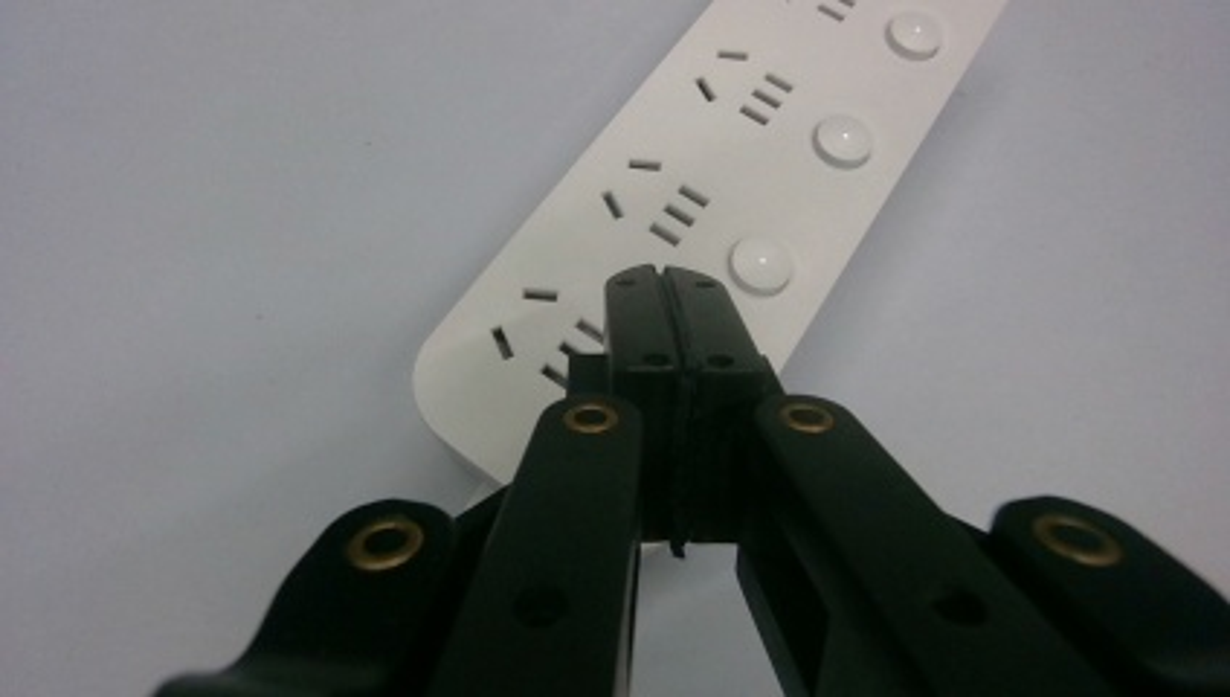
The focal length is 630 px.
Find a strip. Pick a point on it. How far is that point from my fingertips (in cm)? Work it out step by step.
Where the fingertips would meet: at (643, 321), depth ≈ 10.8 cm
Strip: at (755, 161), depth ≈ 16.2 cm
Forward = object depth - fingertip depth = 16.2 - 10.8 = 5.4 cm
Right of the fingertips ≈ 3.1 cm
Down from the fingertips ≈ -4.4 cm
Total distance = √(forward² + right² + down²) = √(5.4² + 3.1² + (-4.4)²) = 7.6 cm
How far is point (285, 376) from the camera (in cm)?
16.6
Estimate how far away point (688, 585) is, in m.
0.156
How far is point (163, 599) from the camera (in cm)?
15.0
